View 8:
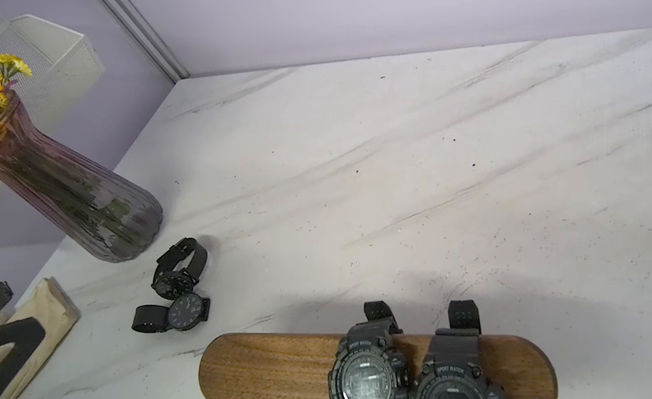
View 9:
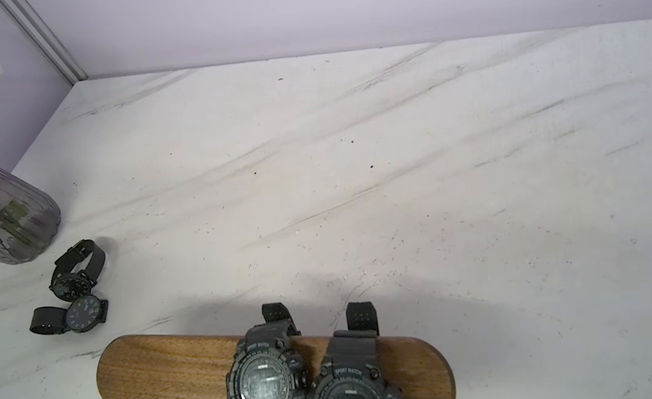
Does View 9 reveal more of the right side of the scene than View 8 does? Yes
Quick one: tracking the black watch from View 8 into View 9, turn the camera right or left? Left
